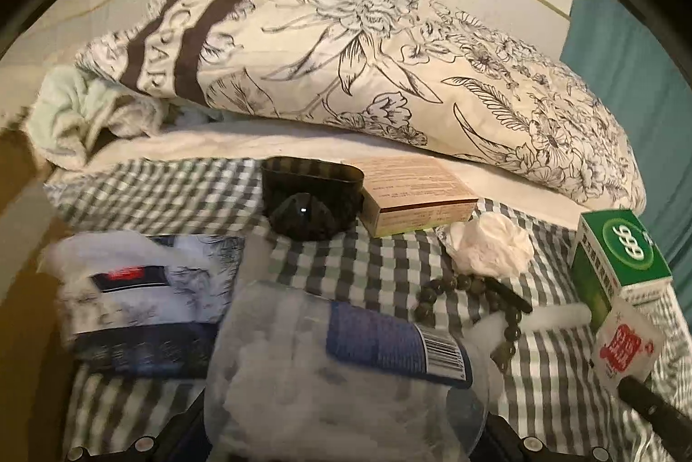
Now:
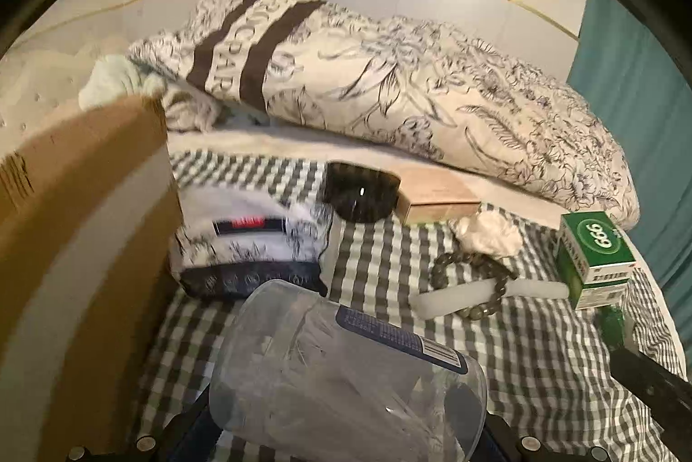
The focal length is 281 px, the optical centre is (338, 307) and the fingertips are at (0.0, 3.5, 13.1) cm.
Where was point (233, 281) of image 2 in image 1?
[124, 352]
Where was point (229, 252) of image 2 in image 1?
[120, 313]
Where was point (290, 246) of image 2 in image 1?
[183, 304]
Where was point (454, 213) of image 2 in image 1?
[443, 217]
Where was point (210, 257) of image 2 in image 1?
[99, 321]
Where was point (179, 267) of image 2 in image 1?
[70, 333]
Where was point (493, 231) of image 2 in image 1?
[497, 242]
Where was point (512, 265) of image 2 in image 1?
[521, 285]
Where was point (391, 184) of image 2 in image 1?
[351, 181]
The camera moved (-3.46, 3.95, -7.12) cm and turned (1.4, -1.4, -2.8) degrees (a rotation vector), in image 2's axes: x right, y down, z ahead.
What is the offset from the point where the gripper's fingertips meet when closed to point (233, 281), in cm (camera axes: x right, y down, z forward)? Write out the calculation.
In image 1: (124, 352)
Lens distortion: too large to triangulate
Depth ≈ 18.3 cm
Right of the camera ≈ -7.2 cm
Down from the camera ≈ -1.8 cm
Offset = (right, down, depth) - fingertips = (-7.2, -1.8, 18.3) - (0.0, 3.5, 13.1) = (-7.2, -5.3, 5.2) cm
Would closing now pinch that exact spot? no
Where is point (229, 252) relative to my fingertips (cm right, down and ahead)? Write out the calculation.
In image 1: (120, 313)
Lens distortion: too large to triangulate
Depth ≈ 18.4 cm
Right of the camera ≈ -7.6 cm
Down from the camera ≈ -3.9 cm
Offset = (right, down, depth) - fingertips = (-7.6, -3.9, 18.4) - (0.0, 3.5, 13.1) = (-7.6, -7.4, 5.3) cm
Would closing now pinch that exact spot? no
